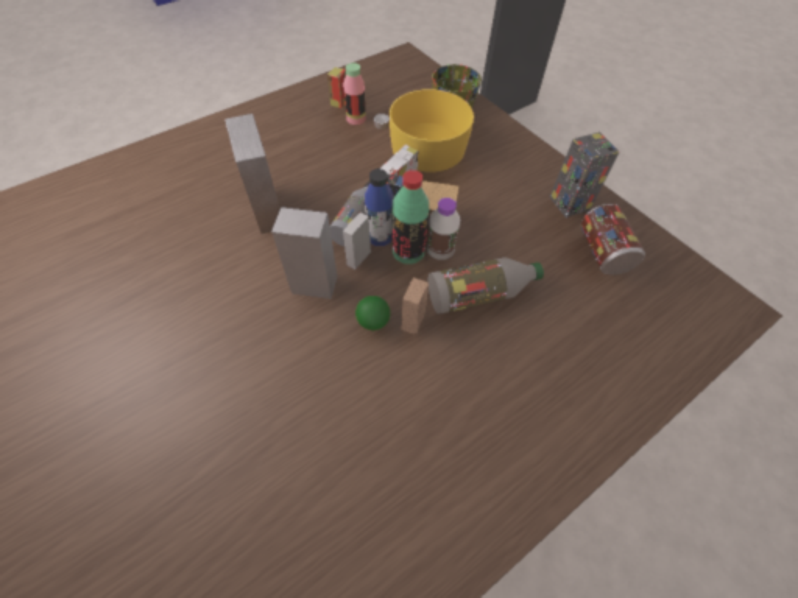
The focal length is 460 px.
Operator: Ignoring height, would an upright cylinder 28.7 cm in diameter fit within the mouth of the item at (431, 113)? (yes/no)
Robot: no
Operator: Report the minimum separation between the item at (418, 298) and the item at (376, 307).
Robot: 2.1 cm
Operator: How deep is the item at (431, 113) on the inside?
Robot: 7.7 cm
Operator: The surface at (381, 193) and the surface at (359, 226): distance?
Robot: 6.5 cm
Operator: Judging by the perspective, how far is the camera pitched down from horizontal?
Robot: 57°
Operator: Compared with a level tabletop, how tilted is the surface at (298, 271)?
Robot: 90°
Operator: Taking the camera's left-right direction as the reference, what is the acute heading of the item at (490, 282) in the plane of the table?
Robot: 15°
